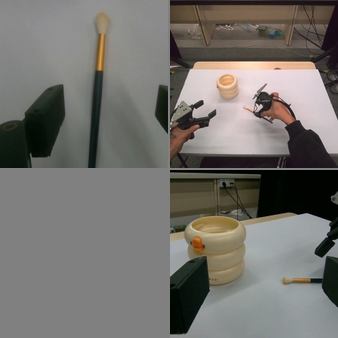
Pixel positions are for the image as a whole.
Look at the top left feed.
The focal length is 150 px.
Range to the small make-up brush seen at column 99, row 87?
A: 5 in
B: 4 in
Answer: A
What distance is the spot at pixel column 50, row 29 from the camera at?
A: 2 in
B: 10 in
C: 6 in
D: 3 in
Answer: C
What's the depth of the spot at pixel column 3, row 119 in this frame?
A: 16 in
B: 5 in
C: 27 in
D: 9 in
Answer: B
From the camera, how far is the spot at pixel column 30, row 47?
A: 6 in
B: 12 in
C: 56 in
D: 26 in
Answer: A
